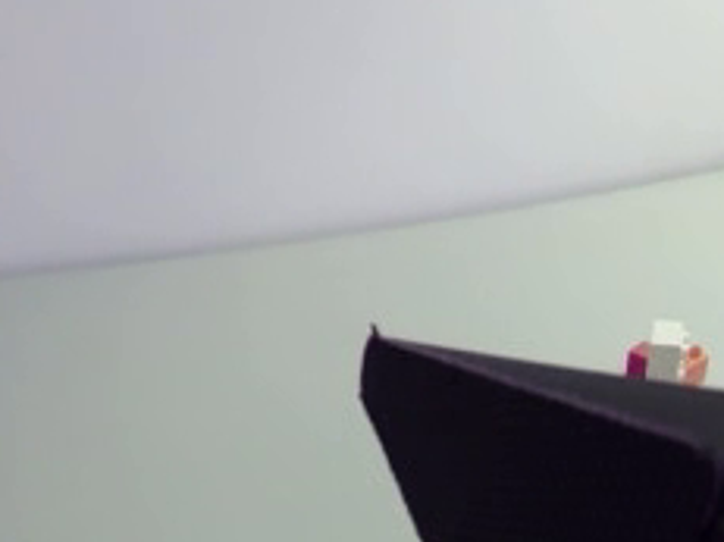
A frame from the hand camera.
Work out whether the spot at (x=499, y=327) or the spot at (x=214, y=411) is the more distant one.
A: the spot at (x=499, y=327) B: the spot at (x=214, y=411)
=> A
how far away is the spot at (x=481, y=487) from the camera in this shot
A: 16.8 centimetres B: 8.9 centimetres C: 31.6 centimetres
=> B
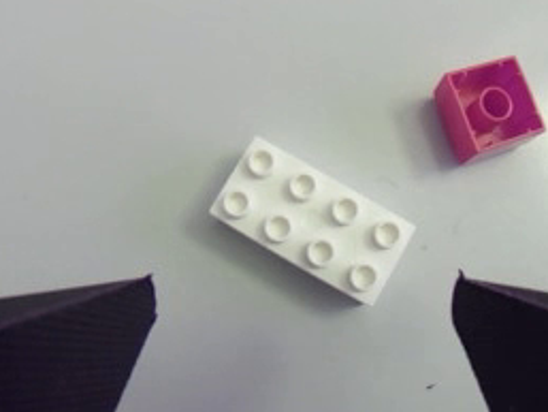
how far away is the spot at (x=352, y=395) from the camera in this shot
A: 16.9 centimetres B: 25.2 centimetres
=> A
